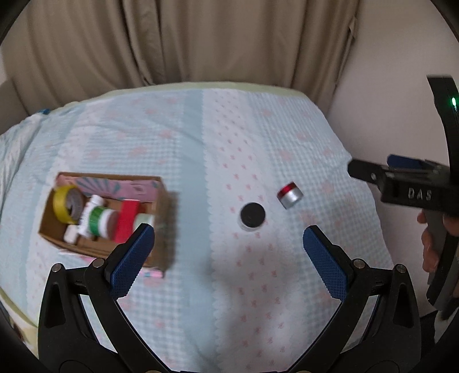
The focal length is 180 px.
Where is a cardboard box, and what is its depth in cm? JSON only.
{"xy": [162, 238], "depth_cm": 32.3}
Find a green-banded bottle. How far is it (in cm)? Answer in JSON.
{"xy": [97, 219], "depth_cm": 29.0}
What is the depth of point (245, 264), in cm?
32.9
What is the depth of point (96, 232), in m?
0.287
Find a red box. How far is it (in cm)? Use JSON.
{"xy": [126, 221], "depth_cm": 32.3}
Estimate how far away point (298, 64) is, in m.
0.682
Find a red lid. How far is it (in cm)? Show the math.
Position in the image: (287, 189)
Edge pixels: (277, 196), (295, 184)
Apparent span = sqrt((295 - 277)^2 + (196 - 184)^2) = 22 px
Real span: about 5.2 cm
Distance = focal length * real span / apparent span = 180 * 5.2 / 22 = 42.5 cm
